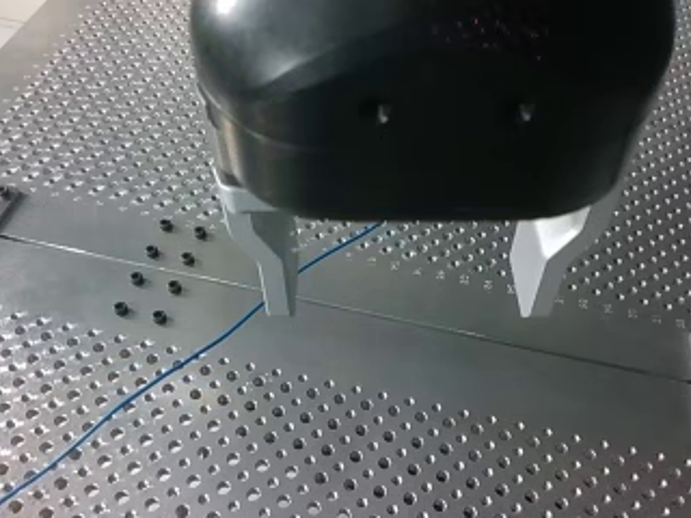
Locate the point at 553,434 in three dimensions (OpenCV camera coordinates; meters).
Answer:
(0.149, 0.126, 0.463)

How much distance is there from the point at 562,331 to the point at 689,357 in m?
0.101

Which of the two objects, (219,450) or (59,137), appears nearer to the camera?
(219,450)

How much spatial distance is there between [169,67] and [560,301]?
0.463m

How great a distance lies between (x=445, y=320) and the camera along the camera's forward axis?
52.1 centimetres

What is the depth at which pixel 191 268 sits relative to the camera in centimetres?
53.5

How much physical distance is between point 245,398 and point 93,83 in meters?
0.396

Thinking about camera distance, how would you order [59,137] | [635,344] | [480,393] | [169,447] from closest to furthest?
[169,447] < [480,393] < [635,344] < [59,137]

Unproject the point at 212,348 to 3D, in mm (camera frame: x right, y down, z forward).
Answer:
(-99, 67, 489)

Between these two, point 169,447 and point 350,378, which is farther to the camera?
point 350,378

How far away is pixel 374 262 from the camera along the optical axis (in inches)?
21.82

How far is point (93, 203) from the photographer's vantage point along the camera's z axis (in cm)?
57.3

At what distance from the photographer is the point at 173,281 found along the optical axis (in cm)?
52.2

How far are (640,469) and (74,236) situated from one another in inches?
18.50

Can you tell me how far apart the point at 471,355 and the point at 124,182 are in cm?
33.9

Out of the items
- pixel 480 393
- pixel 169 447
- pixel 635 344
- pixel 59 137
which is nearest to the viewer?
pixel 169 447

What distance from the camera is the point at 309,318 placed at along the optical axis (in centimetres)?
51.2

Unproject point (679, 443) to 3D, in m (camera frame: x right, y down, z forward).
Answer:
(0.240, 0.133, 0.465)

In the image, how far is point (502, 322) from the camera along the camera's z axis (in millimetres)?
523

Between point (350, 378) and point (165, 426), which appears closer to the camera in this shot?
point (165, 426)

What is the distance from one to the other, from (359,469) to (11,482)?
222 mm

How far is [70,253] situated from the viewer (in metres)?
0.537

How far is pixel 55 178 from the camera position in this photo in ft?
1.936
